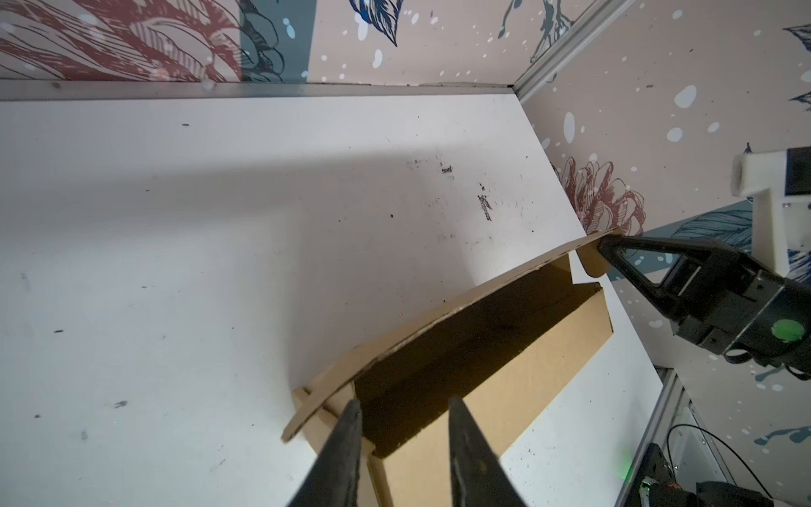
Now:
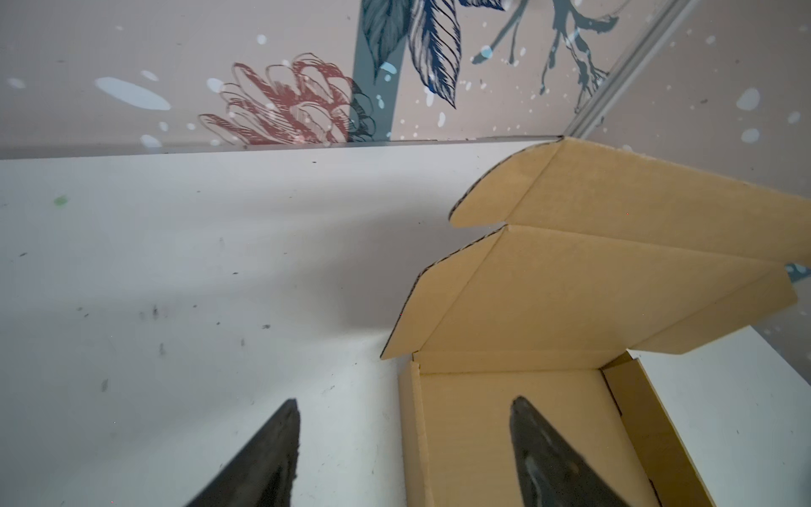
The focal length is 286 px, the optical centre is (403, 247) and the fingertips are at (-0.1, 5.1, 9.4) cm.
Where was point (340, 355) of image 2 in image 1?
[233, 420]
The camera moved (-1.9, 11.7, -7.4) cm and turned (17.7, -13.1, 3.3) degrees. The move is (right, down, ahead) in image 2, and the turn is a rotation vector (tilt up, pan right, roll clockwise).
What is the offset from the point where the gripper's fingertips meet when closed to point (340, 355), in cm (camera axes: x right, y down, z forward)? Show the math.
Same point in image 1: (233, 420)
Lens distortion: small
Corrected for the turn = (233, 420) rotated by (-17.7, 13.1, -3.3) degrees = (293, 551)
Disparity in y = 551 - 355 = 196 px
Pixels from centre = 551 - 247 = 304 px
Depth = (focal length × move down - pixels from centre × move ahead) / disparity = (286 × 11.7 - 304 × (-7.4)) / 196 = (3346.2 - (-2249.6)) / 196 = 5595.8 / 196 = 28.6 cm
Right of the camera ≈ -6.3 cm
Down from the camera ≈ 10.1 cm
Offset = (right, down, depth) - fingertips = (-6.3, 10.1, 28.6) - (-0.1, 5.1, 9.4) = (-6.2, 5.0, 19.2) cm
Between the fingers? no
